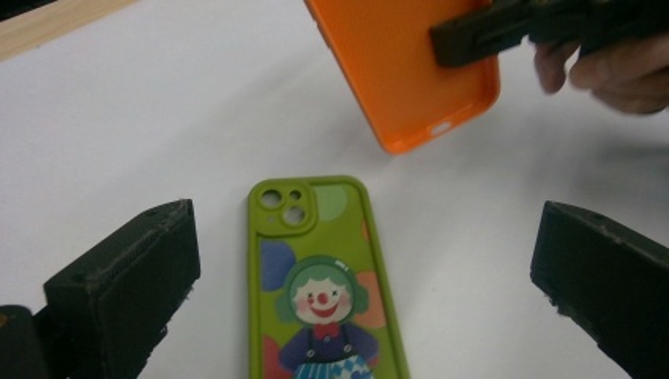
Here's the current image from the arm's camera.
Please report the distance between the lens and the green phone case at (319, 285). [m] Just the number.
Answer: 0.184
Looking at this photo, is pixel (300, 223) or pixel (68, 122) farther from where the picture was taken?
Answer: pixel (68, 122)
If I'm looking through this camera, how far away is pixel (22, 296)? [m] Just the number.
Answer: 0.177
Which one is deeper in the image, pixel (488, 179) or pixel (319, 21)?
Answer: pixel (488, 179)
